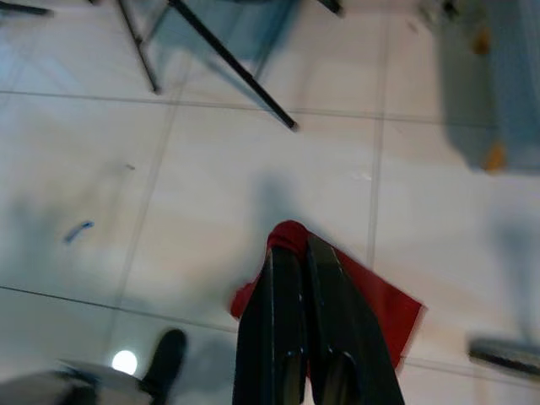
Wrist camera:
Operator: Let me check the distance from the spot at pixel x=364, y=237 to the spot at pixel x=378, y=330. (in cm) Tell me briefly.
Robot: It comes to 72.6 cm.
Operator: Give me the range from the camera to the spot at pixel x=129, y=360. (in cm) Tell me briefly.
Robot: Depth: 74.8 cm.
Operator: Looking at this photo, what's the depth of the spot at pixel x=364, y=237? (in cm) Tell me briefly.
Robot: It's roughly 77.0 cm from the lens.
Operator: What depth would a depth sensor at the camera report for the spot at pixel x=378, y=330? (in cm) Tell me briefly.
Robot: 7.2 cm.
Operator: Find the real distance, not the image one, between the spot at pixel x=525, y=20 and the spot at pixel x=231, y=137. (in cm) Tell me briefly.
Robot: Just about 62.9 cm.
